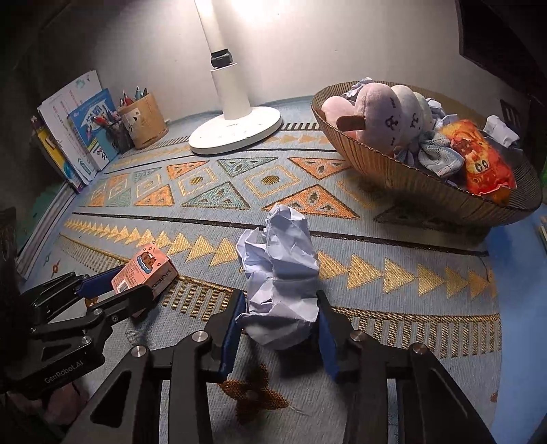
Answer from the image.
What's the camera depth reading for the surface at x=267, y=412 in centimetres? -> 9.6 centimetres
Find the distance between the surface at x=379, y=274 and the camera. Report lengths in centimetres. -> 13.7 centimetres
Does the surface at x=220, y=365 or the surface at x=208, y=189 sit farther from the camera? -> the surface at x=208, y=189
